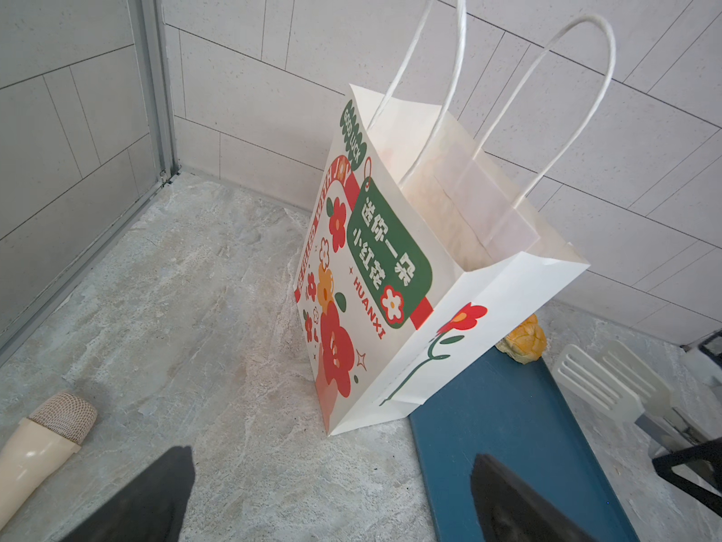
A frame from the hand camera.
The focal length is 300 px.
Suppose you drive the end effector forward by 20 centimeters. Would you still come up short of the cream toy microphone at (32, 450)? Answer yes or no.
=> no
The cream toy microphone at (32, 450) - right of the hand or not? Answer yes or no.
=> no
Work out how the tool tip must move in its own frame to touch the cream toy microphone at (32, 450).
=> left 25.2 centimeters, then down 14.1 centimeters, then forward 11.3 centimeters
